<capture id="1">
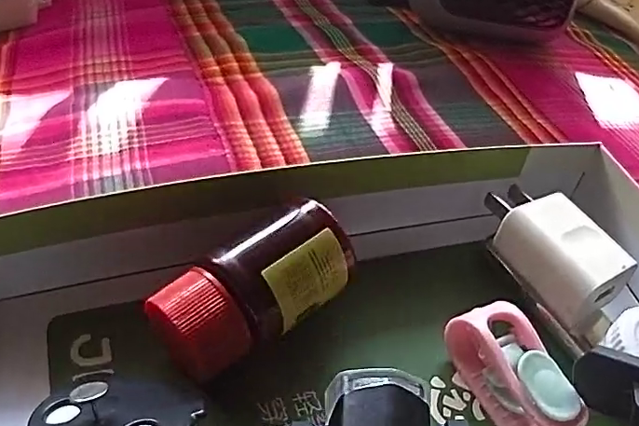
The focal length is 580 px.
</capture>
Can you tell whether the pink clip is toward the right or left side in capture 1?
Right
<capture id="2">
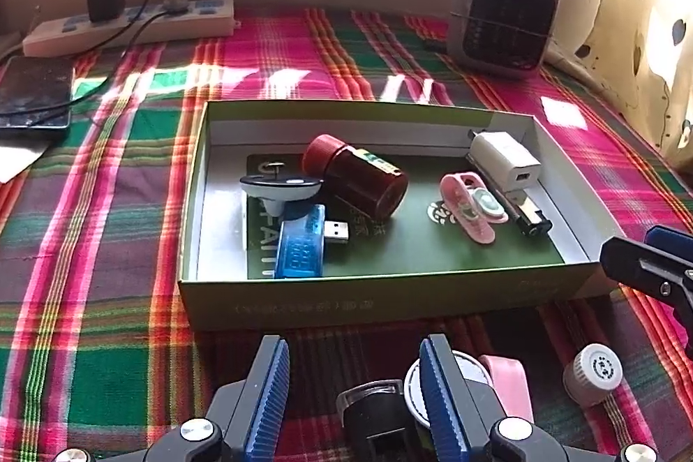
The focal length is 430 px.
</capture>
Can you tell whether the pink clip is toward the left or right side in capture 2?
Right
